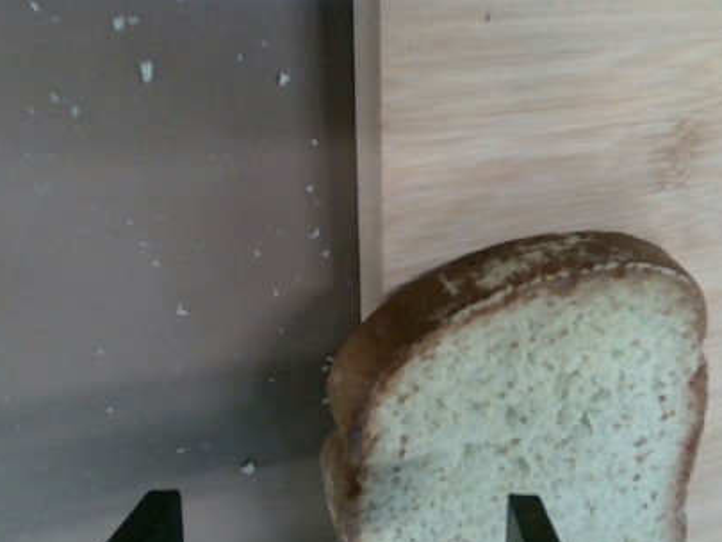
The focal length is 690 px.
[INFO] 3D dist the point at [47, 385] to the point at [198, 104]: 3.0 inches
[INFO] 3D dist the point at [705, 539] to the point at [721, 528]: 0.3 inches
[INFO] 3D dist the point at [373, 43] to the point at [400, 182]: 1.2 inches
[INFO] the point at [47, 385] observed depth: 6.5 inches
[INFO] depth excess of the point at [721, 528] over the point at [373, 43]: 4.7 inches
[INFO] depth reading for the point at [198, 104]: 5.7 inches
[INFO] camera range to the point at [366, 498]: 6.5 inches
